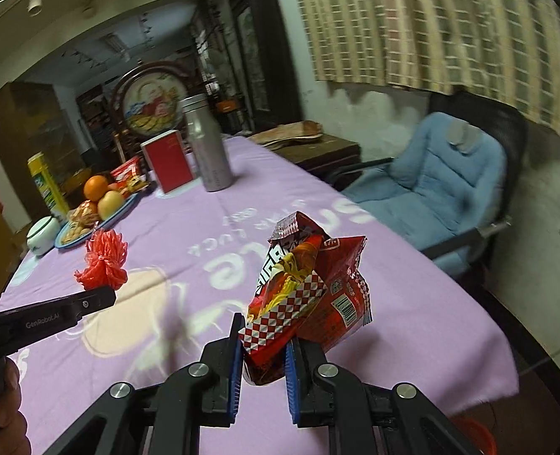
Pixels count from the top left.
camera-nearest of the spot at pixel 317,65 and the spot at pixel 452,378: The spot at pixel 452,378
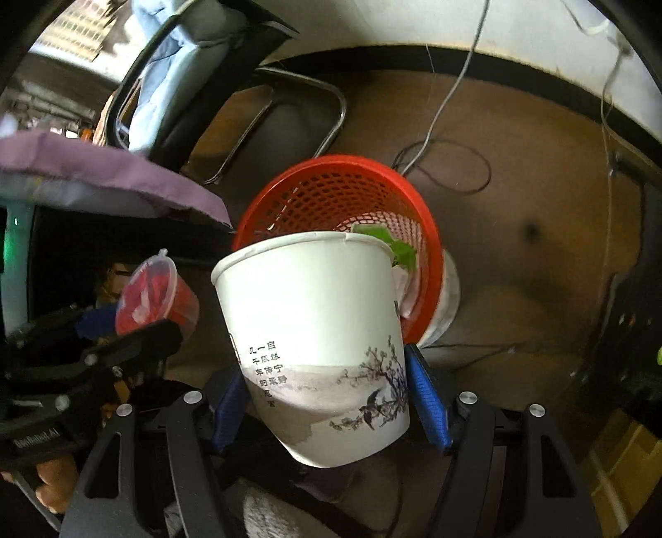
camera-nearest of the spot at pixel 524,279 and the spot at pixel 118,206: The spot at pixel 118,206
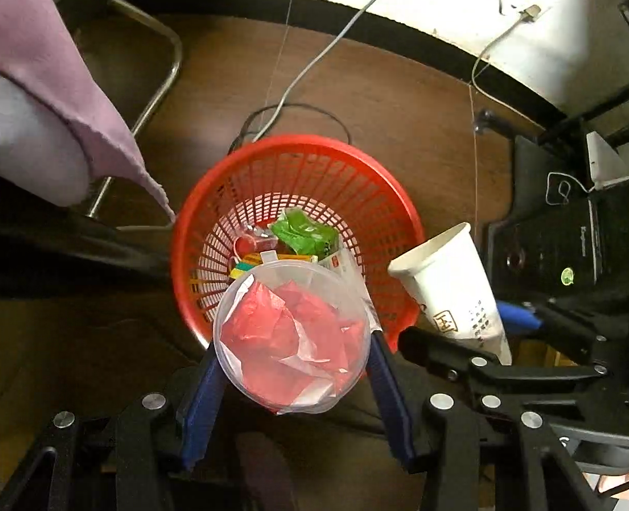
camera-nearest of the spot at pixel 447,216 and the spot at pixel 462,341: The spot at pixel 462,341
